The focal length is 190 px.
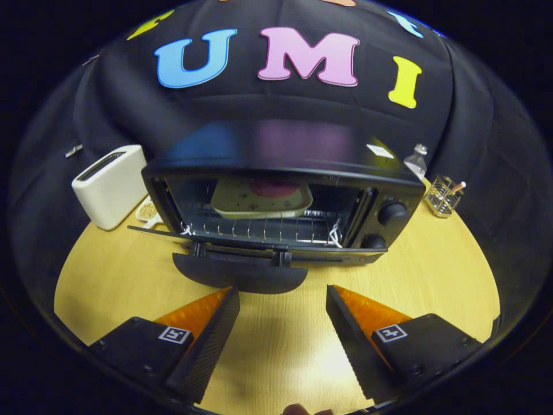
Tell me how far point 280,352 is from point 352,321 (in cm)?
15.4

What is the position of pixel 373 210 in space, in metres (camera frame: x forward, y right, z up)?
(0.182, 0.103, -0.002)

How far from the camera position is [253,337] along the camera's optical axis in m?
0.180

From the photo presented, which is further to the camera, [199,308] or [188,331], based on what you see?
[199,308]

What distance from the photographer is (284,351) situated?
0.538 feet

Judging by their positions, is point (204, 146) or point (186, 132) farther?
point (186, 132)

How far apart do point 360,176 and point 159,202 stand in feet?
0.744

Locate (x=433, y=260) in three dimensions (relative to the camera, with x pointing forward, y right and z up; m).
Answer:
(0.266, 0.314, -0.117)

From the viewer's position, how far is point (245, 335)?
182mm

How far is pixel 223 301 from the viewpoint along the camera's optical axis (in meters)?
0.115

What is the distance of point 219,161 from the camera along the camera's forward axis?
175 mm

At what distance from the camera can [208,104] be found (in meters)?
0.595

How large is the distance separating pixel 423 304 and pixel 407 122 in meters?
0.850

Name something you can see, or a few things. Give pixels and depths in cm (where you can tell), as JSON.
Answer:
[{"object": "pale tray", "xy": [260, 200]}, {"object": "wire rack", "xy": [259, 229]}, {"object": "wooden table", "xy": [426, 288], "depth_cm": 21.8}, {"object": "toaster oven", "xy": [282, 196]}, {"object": "white toaster", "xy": [110, 184]}]

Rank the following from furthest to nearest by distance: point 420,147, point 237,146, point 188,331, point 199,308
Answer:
point 420,147 → point 237,146 → point 199,308 → point 188,331

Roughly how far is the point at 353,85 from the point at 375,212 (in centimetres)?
68.6

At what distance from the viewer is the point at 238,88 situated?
560mm

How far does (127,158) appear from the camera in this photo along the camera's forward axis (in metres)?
0.334
